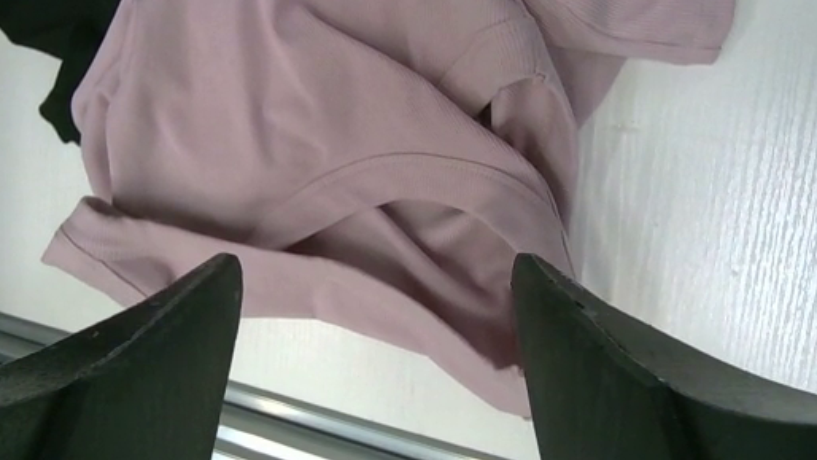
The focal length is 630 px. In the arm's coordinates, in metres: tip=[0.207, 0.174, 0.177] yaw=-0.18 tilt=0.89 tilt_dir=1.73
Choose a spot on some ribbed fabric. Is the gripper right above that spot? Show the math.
Ribbed fabric: at (325, 94)
Going straight down, the gripper lands at: (499, 211)
Gap right in the image ≈ -0.083 m
Gap up in the image ≈ 0.053 m
Image right, in the arm's axes = (cos(yaw), sin(yaw)) = (cos(-0.18), sin(-0.18)) = (0.984, -0.179)
Image up, in the arm's axes = (-sin(yaw), cos(yaw)) = (0.179, 0.984)
Move = gap right * image right + gap up * image up = -0.083 * (0.984, -0.179) + 0.053 * (0.179, 0.984) = (-0.072, 0.067) m
Target = tip + move = (0.207, 0.174) + (-0.072, 0.067) = (0.135, 0.241) m
Length of the move = sqrt((-0.072)^2 + 0.067^2) = 0.098 m
Lined up (within 0.02 m)? 0.098 >= 0.02, so no
